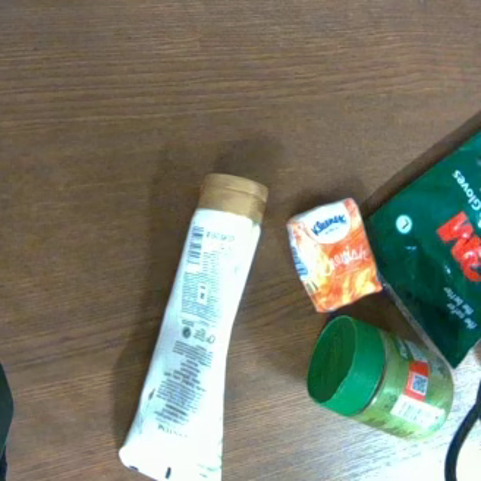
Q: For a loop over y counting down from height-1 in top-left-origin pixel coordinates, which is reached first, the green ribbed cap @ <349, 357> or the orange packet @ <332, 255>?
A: The green ribbed cap
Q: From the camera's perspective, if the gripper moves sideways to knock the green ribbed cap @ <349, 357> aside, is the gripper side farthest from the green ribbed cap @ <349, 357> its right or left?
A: Left
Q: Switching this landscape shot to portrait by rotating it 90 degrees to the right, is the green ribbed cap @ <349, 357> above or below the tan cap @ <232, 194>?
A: Below
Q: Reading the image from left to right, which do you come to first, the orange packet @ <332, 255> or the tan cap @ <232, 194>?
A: The tan cap
